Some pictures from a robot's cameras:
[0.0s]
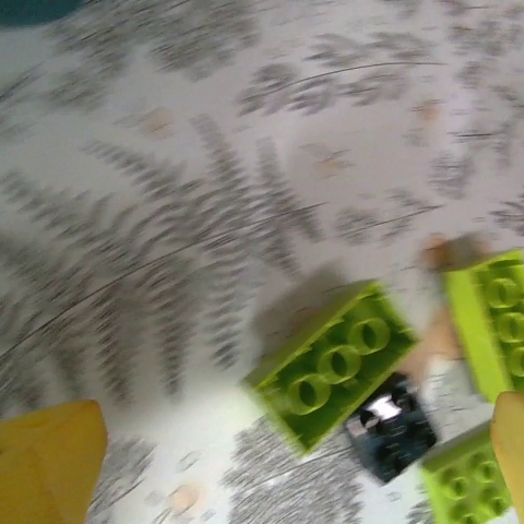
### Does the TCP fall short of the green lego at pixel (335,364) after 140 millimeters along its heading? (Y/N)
N

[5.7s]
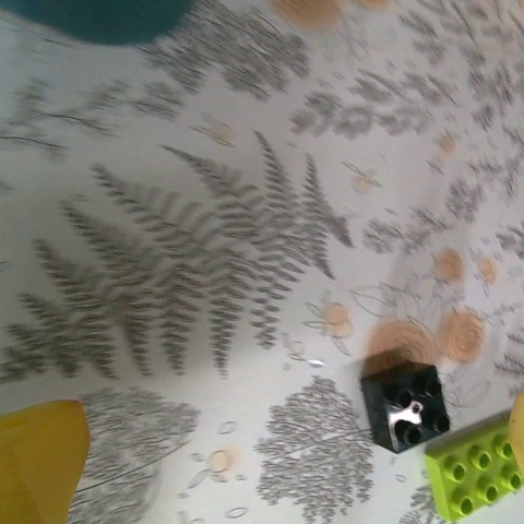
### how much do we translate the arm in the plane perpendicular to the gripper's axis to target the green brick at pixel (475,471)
Before approaching the green brick at pixel (475,471), the arm must first move 88 millimeters to the right and 109 millimeters down.

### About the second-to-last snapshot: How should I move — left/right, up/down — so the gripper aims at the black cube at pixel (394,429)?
In the plane perpendicular to the gripper's axis, the tool must move to align with the black cube at pixel (394,429) by 39 millimeters to the right and 58 millimeters down.

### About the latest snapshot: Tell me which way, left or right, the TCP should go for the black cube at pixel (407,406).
In the photo, the black cube at pixel (407,406) is found to the right of the gripper.

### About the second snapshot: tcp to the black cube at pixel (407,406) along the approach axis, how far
The approach depth from the fingertips to the black cube at pixel (407,406) is about 70 millimeters.

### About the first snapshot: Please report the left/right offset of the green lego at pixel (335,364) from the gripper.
The left-right offset of the green lego at pixel (335,364) with respect to the end effector is 15 millimeters to the right.

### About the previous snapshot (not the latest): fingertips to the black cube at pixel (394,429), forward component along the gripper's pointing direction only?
The forward distance from the fingertips along the gripper's pointing direction to the black cube at pixel (394,429) is 50 millimeters.

